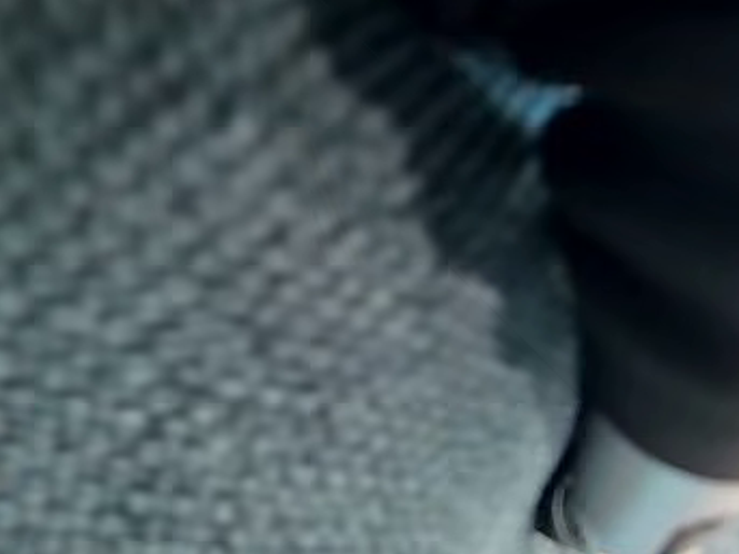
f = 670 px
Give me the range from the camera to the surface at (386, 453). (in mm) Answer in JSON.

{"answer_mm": 73}

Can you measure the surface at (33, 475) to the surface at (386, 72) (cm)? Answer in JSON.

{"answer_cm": 5}

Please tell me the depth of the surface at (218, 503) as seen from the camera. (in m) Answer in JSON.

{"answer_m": 0.06}

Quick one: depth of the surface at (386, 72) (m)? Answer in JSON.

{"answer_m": 0.07}

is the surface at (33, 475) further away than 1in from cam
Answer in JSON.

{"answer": true}

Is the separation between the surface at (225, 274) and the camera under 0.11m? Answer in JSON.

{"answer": true}

